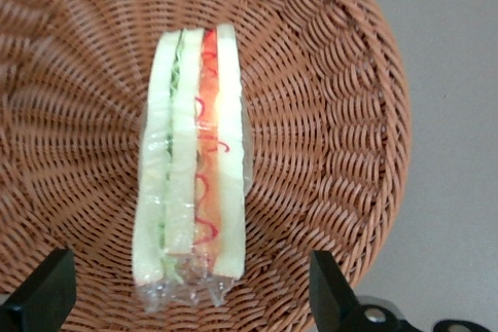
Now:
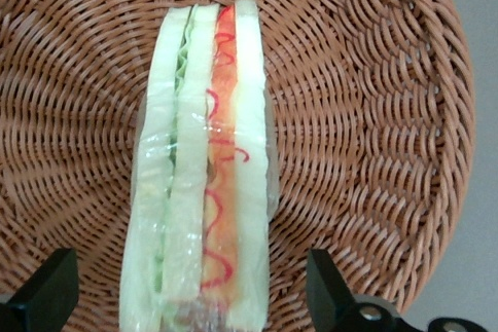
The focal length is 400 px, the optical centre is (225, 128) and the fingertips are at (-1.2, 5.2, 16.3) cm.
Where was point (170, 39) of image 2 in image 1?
[164, 57]
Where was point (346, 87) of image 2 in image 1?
[311, 94]
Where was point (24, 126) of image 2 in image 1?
[41, 132]
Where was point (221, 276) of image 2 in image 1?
[209, 235]
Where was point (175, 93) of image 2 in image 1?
[170, 100]
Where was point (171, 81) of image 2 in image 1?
[166, 91]
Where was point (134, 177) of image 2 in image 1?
[140, 165]
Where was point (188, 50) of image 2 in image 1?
[180, 66]
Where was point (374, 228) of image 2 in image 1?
[337, 211]
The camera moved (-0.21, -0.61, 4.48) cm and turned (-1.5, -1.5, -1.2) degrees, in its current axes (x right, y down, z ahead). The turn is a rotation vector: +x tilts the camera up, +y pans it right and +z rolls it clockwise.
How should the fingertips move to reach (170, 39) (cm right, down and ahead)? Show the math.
In image 1: (164, 57)
Lens distortion: small
With the camera's turn undone = (164, 57) rotated by (1.5, 1.5, 1.2) degrees = (176, 45)
Parallax in x = 176 − 170 = 6 px, too small to triangulate
Depth ≈ 17.0 cm
Right of the camera = (x − centre x) × depth ÷ focal length = (170 − 225) × 17.0 ÷ 400 = -2.3 cm
Down from the camera = (y − centre y) × depth ÷ focal length = (39 − 128) × 17.0 ÷ 400 = -3.8 cm
From the fingertips = (right, down, depth) − fingertips = (-2.3, -3.8, 17.0) − (-1.2, 5.2, 16.3) = (-1.1, -9.0, 0.7) cm
Between the fingers? no
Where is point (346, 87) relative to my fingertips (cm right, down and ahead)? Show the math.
In image 1: (311, 94)
Lens distortion: small
With the camera's turn undone = (311, 94) rotated by (1.5, 1.5, 1.2) degrees = (323, 85)
Parallax in x = 323 − 346 = -23 px
Pixels from centre = 323 − 225 = 98 px
Depth = (focal length × move right − pixels from centre × move ahead) ÷ parallax = (400 × (-0.21) − 98 × 4.48) ÷ (-23) = (-84 − 439.04) ÷ (-23) = -523.04 ÷ (-23) = 22.7 cm
Right of the camera = (x − centre x) × depth ÷ focal length = (346 − 225) × 22.7 ÷ 400 = 6.9 cm
Down from the camera = (y − centre y) × depth ÷ focal length = (87 − 128) × 22.7 ÷ 400 = -2.3 cm
From the fingertips = (right, down, depth) − fingertips = (6.9, -2.3, 22.7) − (-1.2, 5.2, 16.3) = (8.1, -7.5, 6.4) cm
Between the fingers? no
